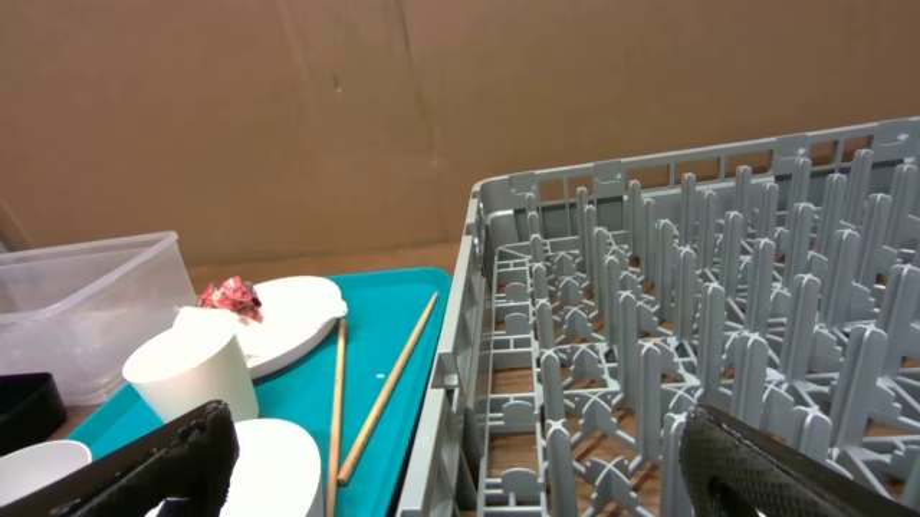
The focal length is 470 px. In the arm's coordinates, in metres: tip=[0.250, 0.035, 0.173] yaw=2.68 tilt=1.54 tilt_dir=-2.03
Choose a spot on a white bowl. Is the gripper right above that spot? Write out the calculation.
White bowl: at (39, 464)
Going straight down, the gripper lands: below the image
Gap right in the image ≈ -0.331 m
Gap up in the image ≈ 0.160 m
Image right, in the arm's axes = (cos(yaw), sin(yaw)) = (cos(2.68), sin(2.68)) = (-0.895, 0.445)
Image up, in the arm's axes = (-sin(yaw), cos(yaw)) = (-0.445, -0.895)
Move = gap right · image right + gap up · image up = -0.331 · (-0.895, 0.445) + 0.160 · (-0.445, -0.895) = (0.225, -0.290) m
New position = tip + move = (0.250, 0.035) + (0.225, -0.290) = (0.475, -0.255) m
Length of the move = √(0.225² + (-0.290)²) = 0.367 m
Lined up (within 0.02 m)? 0.367 ≥ 0.02, so no
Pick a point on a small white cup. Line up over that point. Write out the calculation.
Small white cup: at (187, 371)
Going straight down, the gripper lands: below the image
Gap right in the image ≈ -0.203 m
Gap up in the image ≈ 0.175 m
Image right, in the arm's axes = (cos(yaw), sin(yaw)) = (cos(2.68), sin(2.68)) = (-0.895, 0.445)
Image up, in the arm's axes = (-sin(yaw), cos(yaw)) = (-0.445, -0.895)
Move = gap right · image right + gap up · image up = -0.203 · (-0.895, 0.445) + 0.175 · (-0.445, -0.895) = (0.104, -0.247) m
New position = tip + move = (0.250, 0.035) + (0.104, -0.247) = (0.354, -0.212) m
Length of the move = √(0.104² + (-0.247)²) = 0.268 m
Already lined up (within 0.02 m)? 0.268 ≥ 0.02, so no
